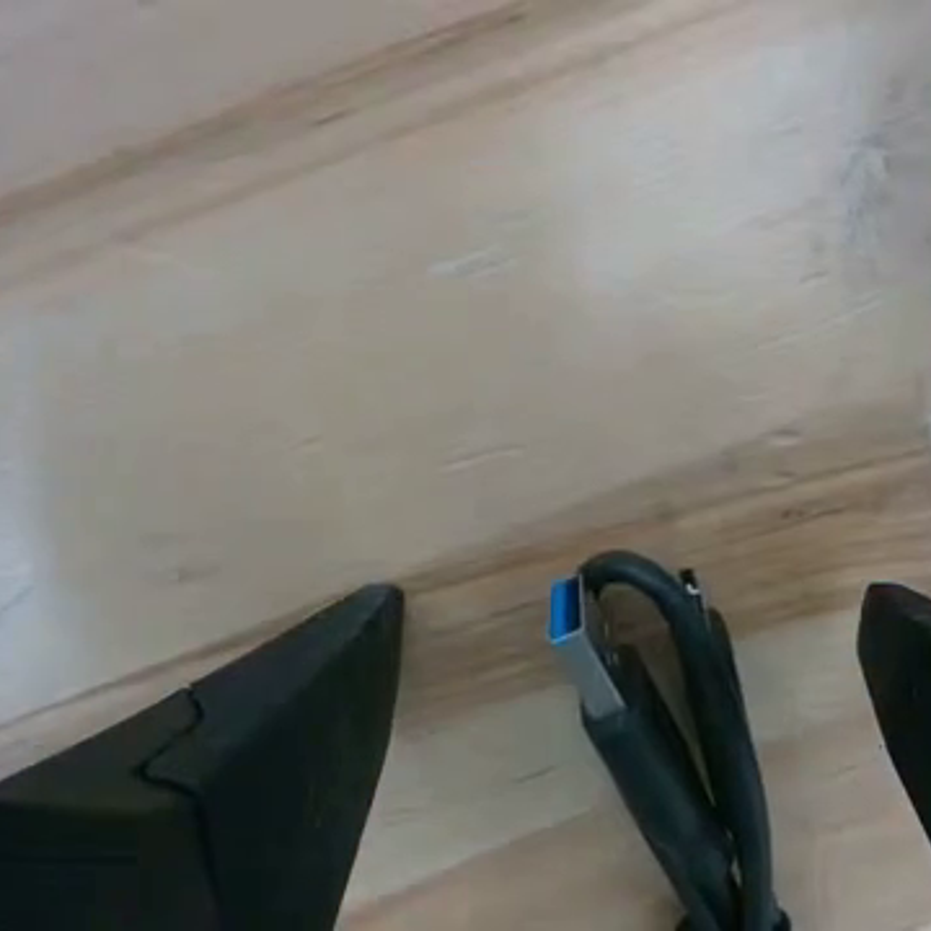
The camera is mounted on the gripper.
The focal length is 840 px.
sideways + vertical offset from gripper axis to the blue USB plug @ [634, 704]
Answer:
Left: 1 millimetre, down: 4 millimetres
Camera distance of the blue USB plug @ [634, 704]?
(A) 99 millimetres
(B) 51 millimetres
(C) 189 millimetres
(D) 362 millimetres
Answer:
A
